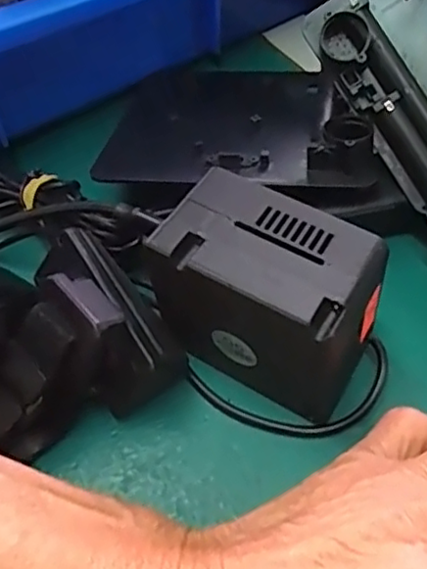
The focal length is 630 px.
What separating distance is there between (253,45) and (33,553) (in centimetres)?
32.2

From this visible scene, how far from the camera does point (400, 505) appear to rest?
187 millimetres

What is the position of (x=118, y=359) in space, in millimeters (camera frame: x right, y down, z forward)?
(-34, 26, 243)

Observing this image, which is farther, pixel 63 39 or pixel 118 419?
pixel 63 39

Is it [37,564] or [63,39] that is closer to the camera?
[37,564]

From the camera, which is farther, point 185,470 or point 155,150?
point 155,150

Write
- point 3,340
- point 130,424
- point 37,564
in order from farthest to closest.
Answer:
point 130,424, point 3,340, point 37,564

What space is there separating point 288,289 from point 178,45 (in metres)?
0.207

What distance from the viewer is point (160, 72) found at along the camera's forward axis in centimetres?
36.2

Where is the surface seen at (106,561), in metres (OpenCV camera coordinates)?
(-0.029, 0.075, 0.191)

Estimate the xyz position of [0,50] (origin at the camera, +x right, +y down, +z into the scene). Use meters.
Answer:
(-0.096, -0.106, 0.283)

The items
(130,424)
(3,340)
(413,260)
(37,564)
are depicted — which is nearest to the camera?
(37,564)

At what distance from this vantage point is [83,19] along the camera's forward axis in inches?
11.51

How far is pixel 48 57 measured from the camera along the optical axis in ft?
0.994

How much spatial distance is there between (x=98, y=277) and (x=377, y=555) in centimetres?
13.7

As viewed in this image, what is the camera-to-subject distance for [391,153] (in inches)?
11.19

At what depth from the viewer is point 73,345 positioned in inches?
9.07

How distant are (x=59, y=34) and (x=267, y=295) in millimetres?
174

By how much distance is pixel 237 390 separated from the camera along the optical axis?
0.871ft

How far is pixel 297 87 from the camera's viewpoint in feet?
1.095

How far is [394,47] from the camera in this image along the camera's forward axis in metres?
0.272

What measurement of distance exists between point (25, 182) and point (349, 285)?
168 mm

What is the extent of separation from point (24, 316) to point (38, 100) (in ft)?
0.477
